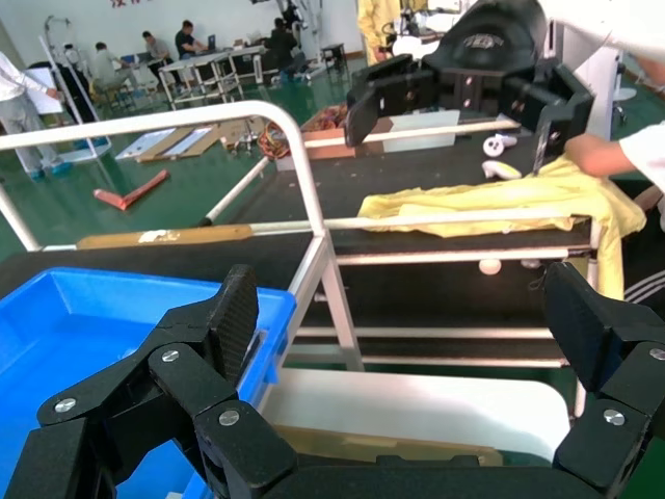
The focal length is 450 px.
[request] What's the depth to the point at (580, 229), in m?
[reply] 0.97
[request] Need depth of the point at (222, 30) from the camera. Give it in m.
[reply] 6.31
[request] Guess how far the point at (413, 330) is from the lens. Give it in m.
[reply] 1.54
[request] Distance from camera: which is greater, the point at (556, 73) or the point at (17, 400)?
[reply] point at (17, 400)
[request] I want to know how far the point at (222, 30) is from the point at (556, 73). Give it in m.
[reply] 6.84
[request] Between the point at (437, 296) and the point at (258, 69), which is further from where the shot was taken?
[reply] point at (258, 69)
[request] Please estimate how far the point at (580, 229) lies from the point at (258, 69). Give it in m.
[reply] 5.82
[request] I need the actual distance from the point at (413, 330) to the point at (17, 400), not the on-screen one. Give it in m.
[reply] 1.19
